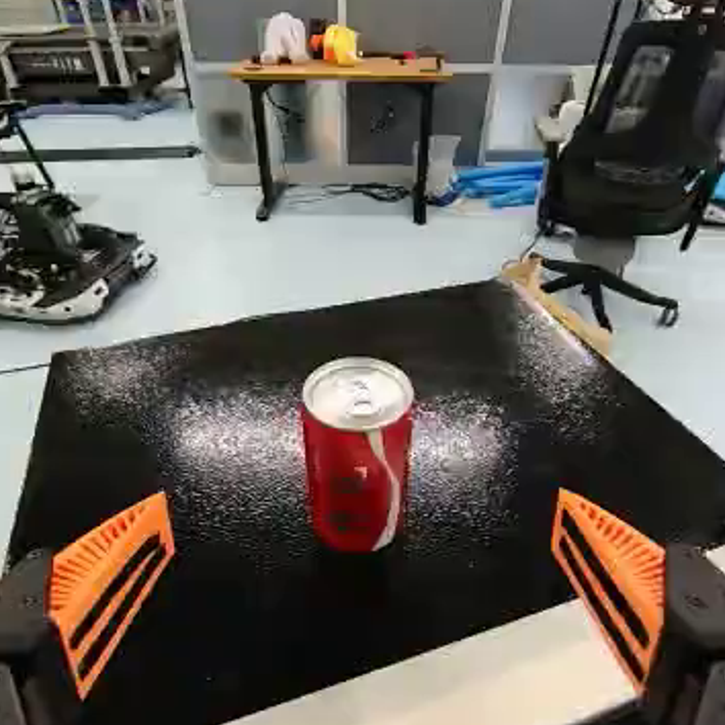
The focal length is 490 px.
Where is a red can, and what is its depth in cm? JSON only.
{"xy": [359, 474], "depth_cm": 23.8}
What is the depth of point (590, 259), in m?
1.958
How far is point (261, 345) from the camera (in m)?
0.452
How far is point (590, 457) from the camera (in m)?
0.346
